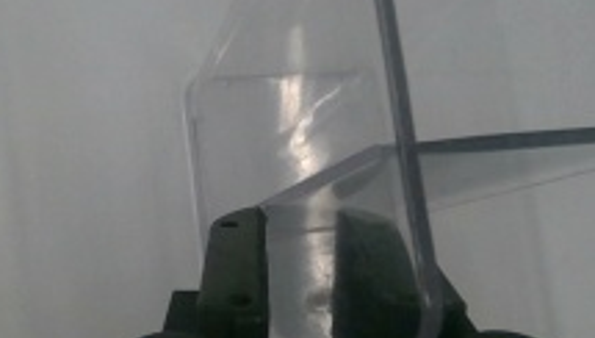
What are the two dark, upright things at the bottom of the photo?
Gripper fingers

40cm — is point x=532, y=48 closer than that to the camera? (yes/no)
yes

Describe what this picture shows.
A clear, shiny plastic-like object with dark-looking edges is seen close up at a dark gripper, against a plain grey background.

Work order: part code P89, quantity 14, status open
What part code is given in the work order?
P89

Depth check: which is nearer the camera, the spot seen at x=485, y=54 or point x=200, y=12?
point x=200, y=12

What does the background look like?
The background is a plain, pale grey surface.

